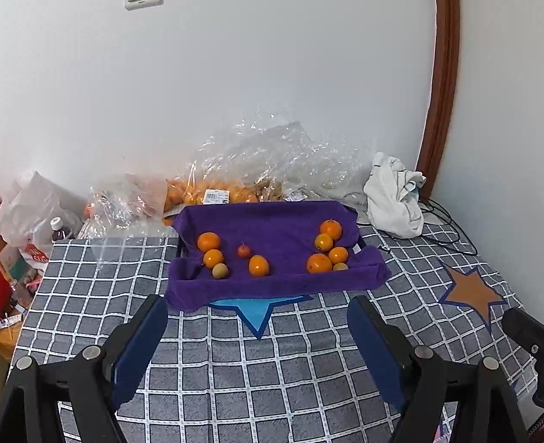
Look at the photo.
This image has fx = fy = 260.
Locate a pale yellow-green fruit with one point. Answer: (220, 270)
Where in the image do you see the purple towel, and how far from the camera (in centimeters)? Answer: (279, 225), 53 centimeters
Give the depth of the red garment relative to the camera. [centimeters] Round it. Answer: No red garment visible
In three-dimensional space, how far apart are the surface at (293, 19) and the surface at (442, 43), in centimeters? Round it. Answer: 45
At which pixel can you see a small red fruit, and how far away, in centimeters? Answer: (244, 249), 44 centimeters
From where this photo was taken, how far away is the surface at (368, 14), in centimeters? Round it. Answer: 49
